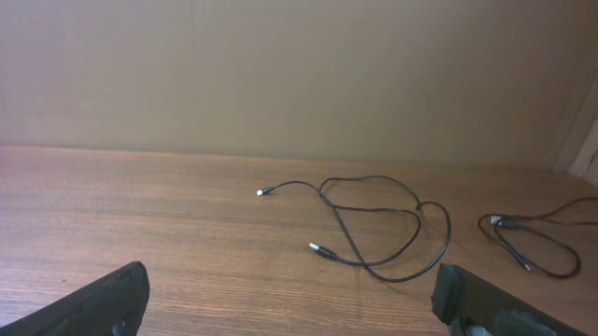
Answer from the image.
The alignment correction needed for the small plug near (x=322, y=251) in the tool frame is 3.2 centimeters to the right and 18.0 centimeters down.
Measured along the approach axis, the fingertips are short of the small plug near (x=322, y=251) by 22.8 centimeters.
